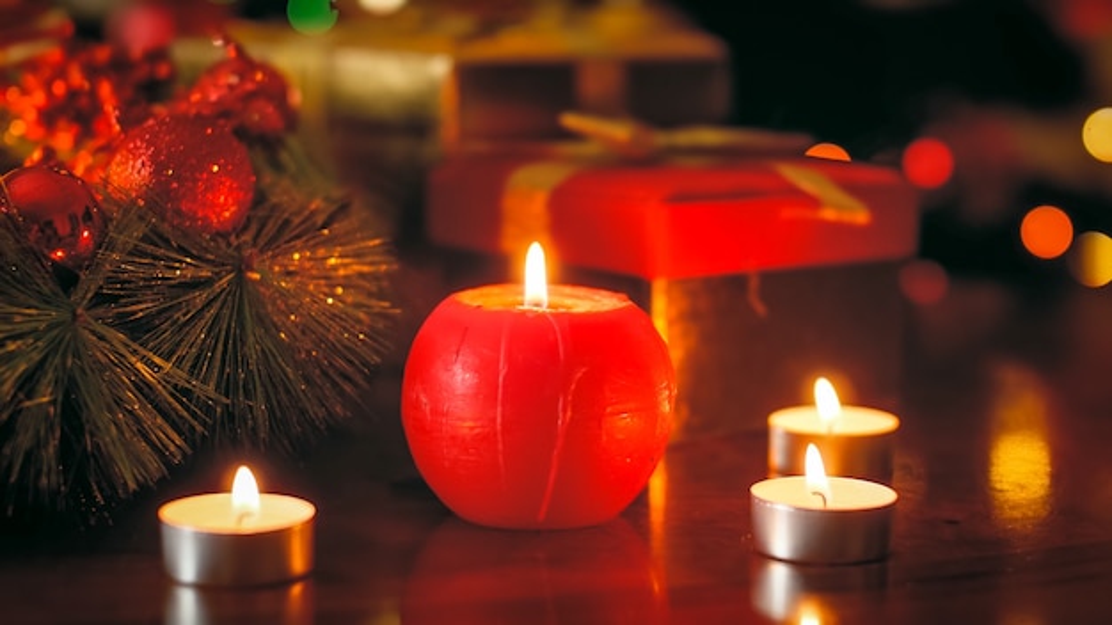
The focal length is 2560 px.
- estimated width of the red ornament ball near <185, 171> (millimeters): 42
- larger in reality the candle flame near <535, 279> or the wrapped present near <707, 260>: wrapped present
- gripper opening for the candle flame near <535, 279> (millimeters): 6
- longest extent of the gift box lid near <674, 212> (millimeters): 163
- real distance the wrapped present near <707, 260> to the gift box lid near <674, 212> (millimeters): 23
